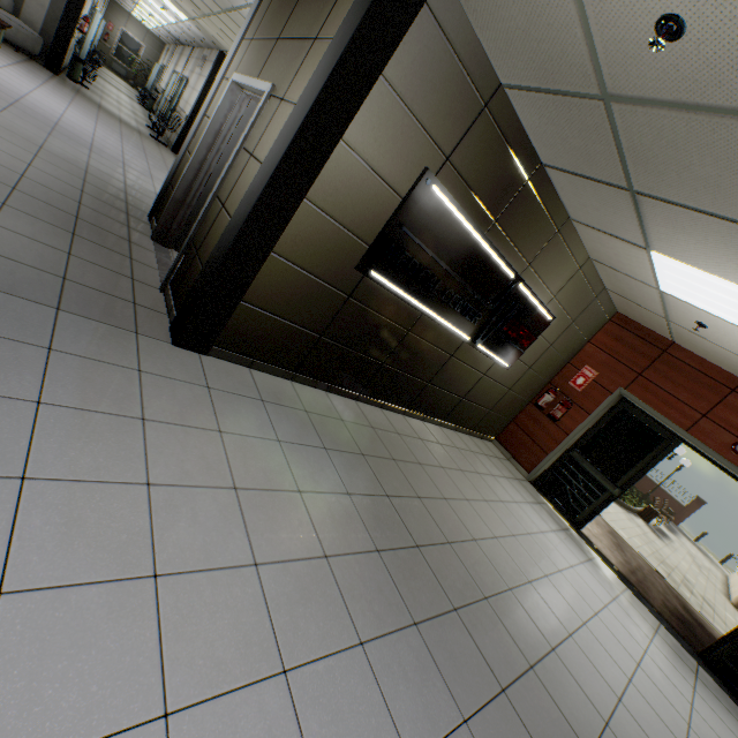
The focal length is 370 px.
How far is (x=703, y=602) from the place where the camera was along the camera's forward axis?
10672 mm

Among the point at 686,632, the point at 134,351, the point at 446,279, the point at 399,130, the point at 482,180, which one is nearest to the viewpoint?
the point at 134,351

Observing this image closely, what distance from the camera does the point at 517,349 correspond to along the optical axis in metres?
5.69

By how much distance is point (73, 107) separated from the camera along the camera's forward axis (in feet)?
26.2

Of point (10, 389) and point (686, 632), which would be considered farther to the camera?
point (686, 632)

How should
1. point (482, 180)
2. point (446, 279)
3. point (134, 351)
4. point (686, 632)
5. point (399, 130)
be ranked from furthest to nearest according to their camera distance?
point (686, 632), point (446, 279), point (482, 180), point (399, 130), point (134, 351)

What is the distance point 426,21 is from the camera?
101 inches

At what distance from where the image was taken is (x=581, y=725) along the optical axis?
253 centimetres

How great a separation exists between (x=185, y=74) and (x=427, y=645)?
1984cm

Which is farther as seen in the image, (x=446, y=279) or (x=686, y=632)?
(x=686, y=632)

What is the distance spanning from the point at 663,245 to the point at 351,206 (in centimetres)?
301

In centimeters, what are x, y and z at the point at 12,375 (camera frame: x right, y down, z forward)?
(-189, 3, 195)

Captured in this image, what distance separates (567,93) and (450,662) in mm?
3905

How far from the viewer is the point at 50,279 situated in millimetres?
2793

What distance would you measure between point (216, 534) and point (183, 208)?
4.21 metres

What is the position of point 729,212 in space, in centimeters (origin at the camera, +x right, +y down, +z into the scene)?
(251, -109, 257)

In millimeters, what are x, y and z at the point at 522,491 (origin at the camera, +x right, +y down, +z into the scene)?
(2532, 2020, 6070)

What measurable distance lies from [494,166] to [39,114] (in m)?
7.37

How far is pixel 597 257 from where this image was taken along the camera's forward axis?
4965mm

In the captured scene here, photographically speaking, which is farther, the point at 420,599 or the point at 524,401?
the point at 524,401

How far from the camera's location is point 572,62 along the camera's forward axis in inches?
92.8

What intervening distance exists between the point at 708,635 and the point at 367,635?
7.47m

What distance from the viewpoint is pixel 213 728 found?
133 cm
